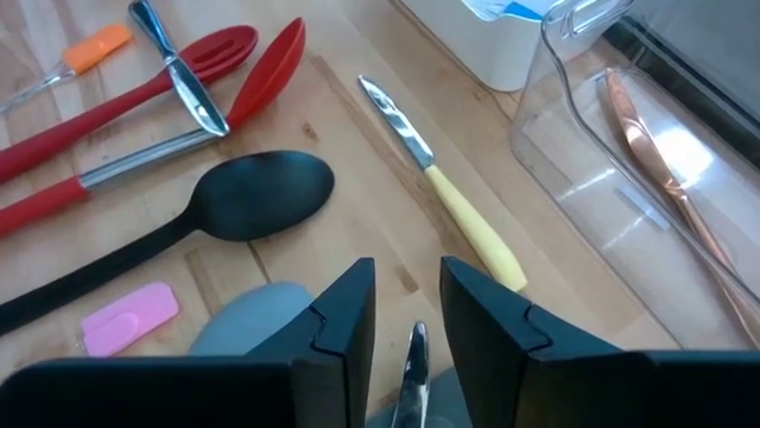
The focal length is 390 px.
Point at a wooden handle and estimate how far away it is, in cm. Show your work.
Location: (494, 253)
Edges: (434, 165), (519, 289)
Span in pixels = √((519 - 434)² + (289 - 165)²) = 150 px
Physical span ≈ 10.8 cm
Distance = focal length × physical span / span in pixels = 390 × 10.8 / 150 = 28.1 cm
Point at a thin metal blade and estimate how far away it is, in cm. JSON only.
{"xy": [394, 117], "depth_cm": 31.7}
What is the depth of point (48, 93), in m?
0.336
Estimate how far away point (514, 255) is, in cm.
27.3
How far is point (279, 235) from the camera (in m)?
0.281
